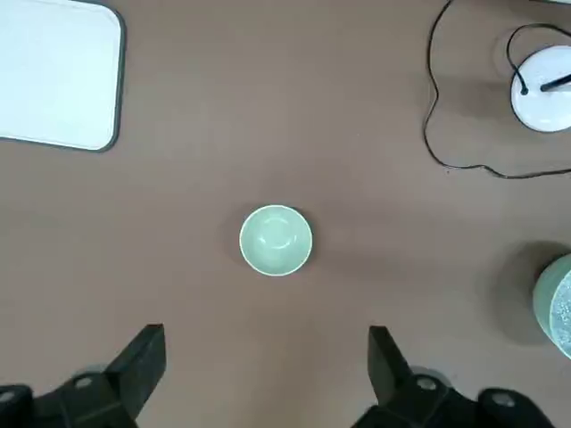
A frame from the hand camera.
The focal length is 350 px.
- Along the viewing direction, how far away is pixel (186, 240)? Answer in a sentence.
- Pixel (186, 240) sits 63.1 cm from the camera.
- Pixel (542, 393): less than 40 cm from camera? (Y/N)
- N
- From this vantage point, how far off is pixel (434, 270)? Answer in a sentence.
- The distance between the lens and pixel (434, 270) is 63.4 cm.
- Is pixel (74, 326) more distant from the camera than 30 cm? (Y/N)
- Y
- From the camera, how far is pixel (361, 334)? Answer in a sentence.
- From where the picture was taken, pixel (361, 334) is about 65.2 cm away.
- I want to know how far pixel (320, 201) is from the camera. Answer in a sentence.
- The distance from the camera to pixel (320, 201) is 62.0 cm.
